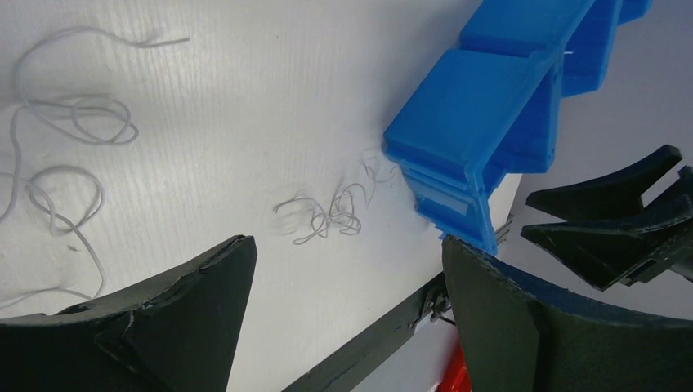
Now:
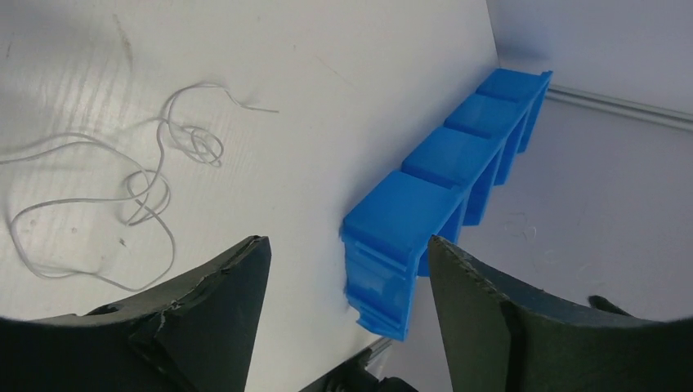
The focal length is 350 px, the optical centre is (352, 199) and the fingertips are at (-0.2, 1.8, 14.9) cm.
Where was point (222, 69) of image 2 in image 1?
[81, 6]
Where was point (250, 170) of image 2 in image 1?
[203, 122]
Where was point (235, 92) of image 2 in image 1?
[121, 29]
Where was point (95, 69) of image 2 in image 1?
out of view
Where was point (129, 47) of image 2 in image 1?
out of view
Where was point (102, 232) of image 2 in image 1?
[38, 246]
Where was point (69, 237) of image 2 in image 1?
[2, 262]
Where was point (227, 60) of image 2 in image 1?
out of view
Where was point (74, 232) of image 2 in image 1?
[4, 256]
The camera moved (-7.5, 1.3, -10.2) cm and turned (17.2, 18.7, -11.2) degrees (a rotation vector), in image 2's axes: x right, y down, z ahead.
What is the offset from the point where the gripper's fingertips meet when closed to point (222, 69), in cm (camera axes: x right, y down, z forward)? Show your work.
Same point in image 1: (81, 6)
Lens distortion: small
Corrected for the turn = (81, 6) rotated by (-17.2, -18.7, 11.2) degrees = (-49, 19)
Shift in x = -49 - 222 = -271 px
Pixels from centre = -49 - 352 = -401 px
Depth = (focal length * move right - pixels from centre * move ahead) / shift = (350 * (-7.5) - (-401) * (-10.2)) / (-271) = (-2625 - 4090.2) / (-271) = -6715.2 / (-271) = 24.8 cm
Right of the camera = (x - centre x) * depth / focal length = (222 - 352) * 24.8 / 350 = -9.2 cm
Down from the camera = (y - centre y) * depth / focal length = (69 - 199) * 24.8 / 350 = -9.2 cm
From the fingertips = (right, down, depth) - fingertips = (-9.2, -9.2, 24.8) - (-0.2, 1.8, 14.9) = (-9.0, -11.0, 9.9) cm
Between the fingers? no
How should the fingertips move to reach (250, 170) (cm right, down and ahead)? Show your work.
Same point in image 1: (203, 122)
Lens distortion: small
Corrected for the turn = (203, 122) rotated by (-17.2, -18.7, 11.2) degrees = (62, 179)
Shift in x = 62 - 250 = -188 px
Pixels from centre = 62 - 352 = -290 px
Depth = (focal length * move right - pixels from centre * move ahead) / shift = (350 * (-7.5) - (-290) * (-10.2)) / (-188) = (-2625 - 2958) / (-188) = -5583 / (-188) = 29.7 cm
Right of the camera = (x - centre x) * depth / focal length = (250 - 352) * 29.7 / 350 = -8.7 cm
Down from the camera = (y - centre y) * depth / focal length = (170 - 199) * 29.7 / 350 = -2.5 cm
From the fingertips = (right, down, depth) - fingertips = (-8.7, -2.5, 29.7) - (-0.2, 1.8, 14.9) = (-8.5, -4.3, 14.8) cm
Between the fingers? no
